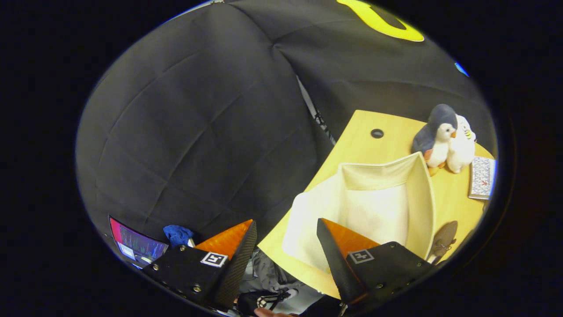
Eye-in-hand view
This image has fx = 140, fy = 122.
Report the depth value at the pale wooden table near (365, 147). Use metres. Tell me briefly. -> 0.492 metres or so.
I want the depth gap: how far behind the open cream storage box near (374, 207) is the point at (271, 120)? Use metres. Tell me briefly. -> Something like 0.379 metres.
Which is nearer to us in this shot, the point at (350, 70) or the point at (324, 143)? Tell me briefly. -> The point at (350, 70), by the look of it.
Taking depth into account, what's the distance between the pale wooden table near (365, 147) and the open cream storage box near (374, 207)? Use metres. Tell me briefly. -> About 0.268 metres, straight-line.
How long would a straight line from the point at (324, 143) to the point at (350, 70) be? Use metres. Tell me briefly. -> They're about 0.672 metres apart.
